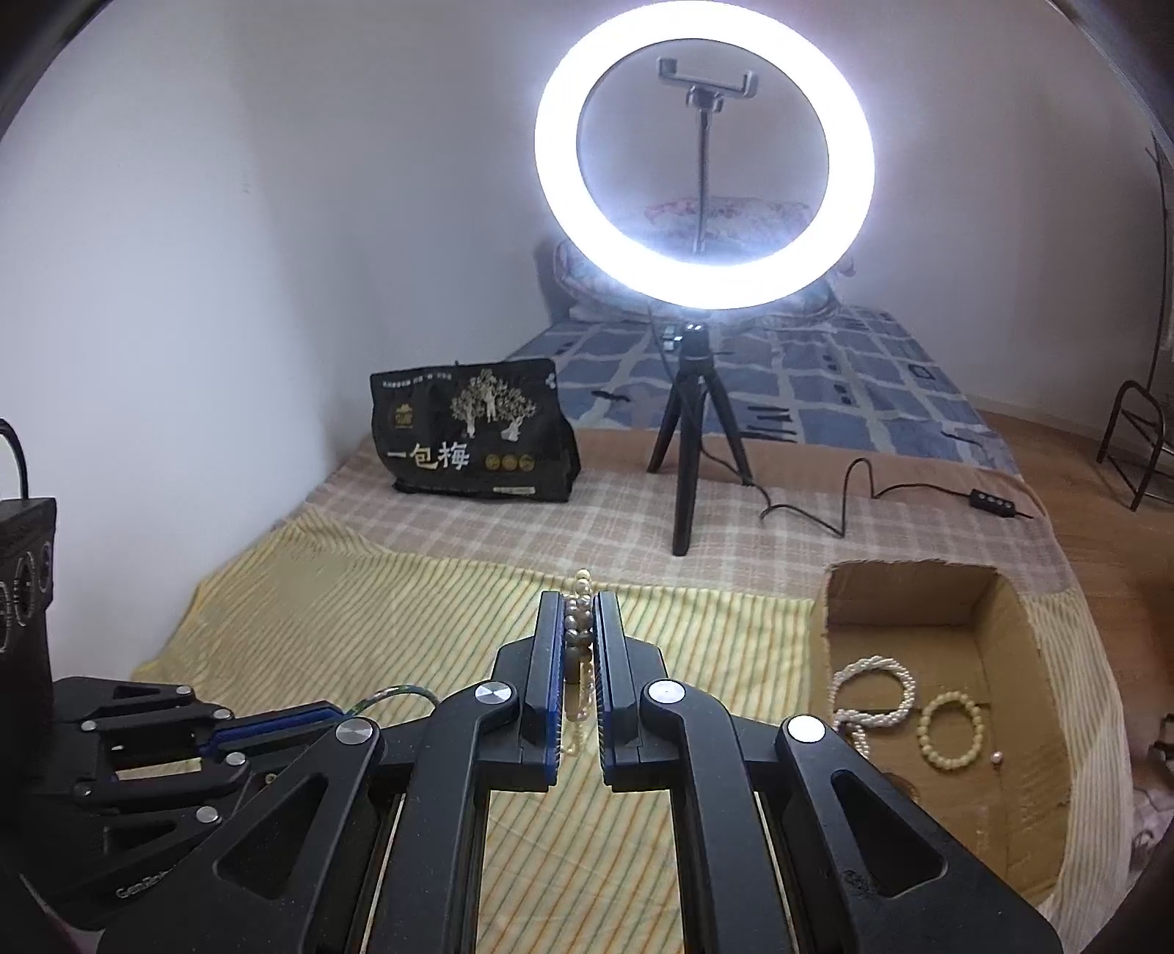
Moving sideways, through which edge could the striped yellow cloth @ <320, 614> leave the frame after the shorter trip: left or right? left
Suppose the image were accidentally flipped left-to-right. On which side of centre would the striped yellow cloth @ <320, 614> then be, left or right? right
